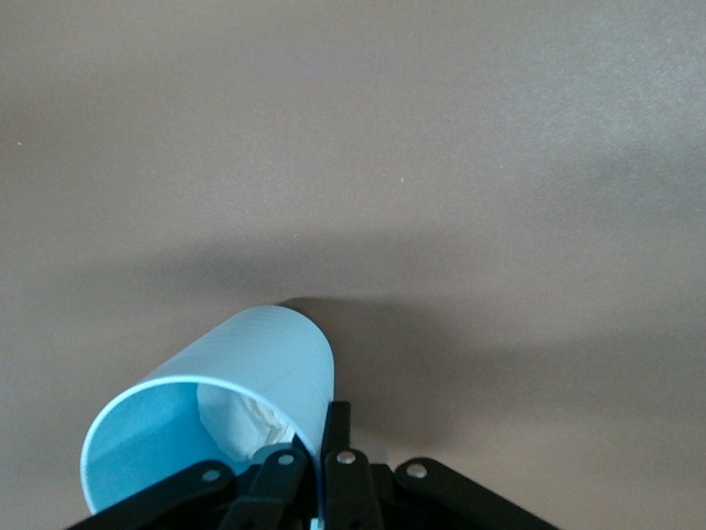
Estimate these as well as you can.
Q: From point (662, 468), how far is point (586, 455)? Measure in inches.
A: 1.2 inches
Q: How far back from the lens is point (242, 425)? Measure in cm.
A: 19.3 centimeters
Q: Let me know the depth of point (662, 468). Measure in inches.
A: 7.3 inches
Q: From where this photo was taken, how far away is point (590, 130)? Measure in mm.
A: 169 millimeters
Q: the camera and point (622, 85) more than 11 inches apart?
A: No
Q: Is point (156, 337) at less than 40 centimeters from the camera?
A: Yes
